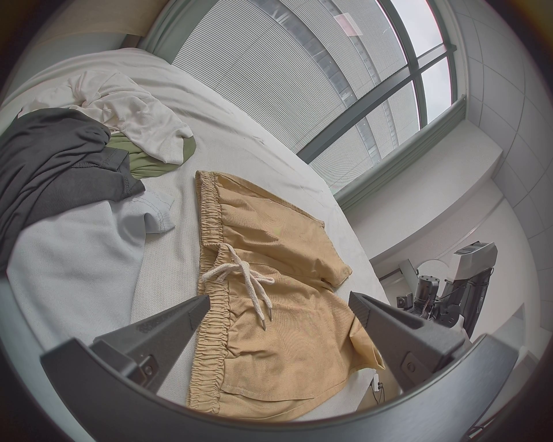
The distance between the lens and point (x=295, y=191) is 23 in.
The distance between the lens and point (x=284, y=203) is 17 in.
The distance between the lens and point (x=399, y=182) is 63 in.
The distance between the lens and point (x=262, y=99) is 37 in.
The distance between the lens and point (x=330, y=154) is 55 in.
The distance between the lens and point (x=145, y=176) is 7 in.
